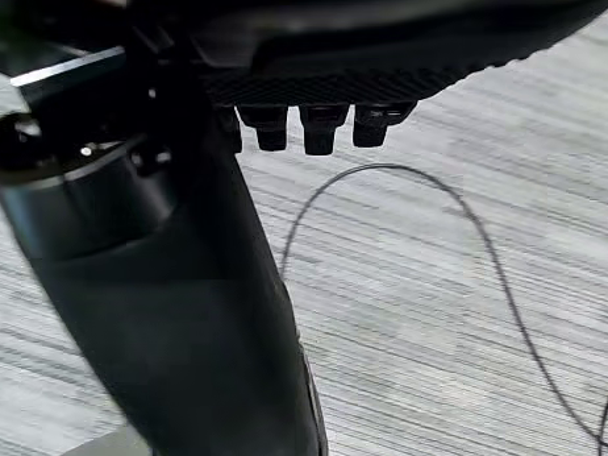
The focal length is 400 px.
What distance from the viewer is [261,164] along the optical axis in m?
0.64

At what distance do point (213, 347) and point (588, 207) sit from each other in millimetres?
777

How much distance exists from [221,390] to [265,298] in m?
0.02

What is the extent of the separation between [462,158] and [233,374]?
0.67 meters

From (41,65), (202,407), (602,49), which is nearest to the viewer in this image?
(41,65)

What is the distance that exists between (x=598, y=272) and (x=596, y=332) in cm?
9.7

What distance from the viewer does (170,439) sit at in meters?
0.07

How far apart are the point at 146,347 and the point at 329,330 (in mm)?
572

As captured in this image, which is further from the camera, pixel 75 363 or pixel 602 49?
pixel 602 49

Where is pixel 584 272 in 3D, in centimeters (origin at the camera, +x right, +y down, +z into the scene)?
(45.4, 7.1, 65.6)

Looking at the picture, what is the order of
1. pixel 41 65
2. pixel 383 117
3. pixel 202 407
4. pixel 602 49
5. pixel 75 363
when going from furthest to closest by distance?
1. pixel 602 49
2. pixel 75 363
3. pixel 383 117
4. pixel 202 407
5. pixel 41 65

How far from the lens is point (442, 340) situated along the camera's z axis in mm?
621

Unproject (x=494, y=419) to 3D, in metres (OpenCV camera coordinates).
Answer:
(0.290, 0.292, 0.615)

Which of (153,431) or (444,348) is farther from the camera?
(444,348)

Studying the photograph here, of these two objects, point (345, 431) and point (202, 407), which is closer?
point (202, 407)

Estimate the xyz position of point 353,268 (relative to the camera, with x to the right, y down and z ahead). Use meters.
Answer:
(0.077, 0.062, 0.626)

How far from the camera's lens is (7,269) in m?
0.58

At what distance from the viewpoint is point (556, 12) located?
0.172 ft

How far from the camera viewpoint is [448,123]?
0.67m

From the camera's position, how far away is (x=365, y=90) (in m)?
0.07

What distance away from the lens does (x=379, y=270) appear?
62.8 cm

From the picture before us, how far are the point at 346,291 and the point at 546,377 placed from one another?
339mm

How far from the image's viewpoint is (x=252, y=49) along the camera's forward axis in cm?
5.4
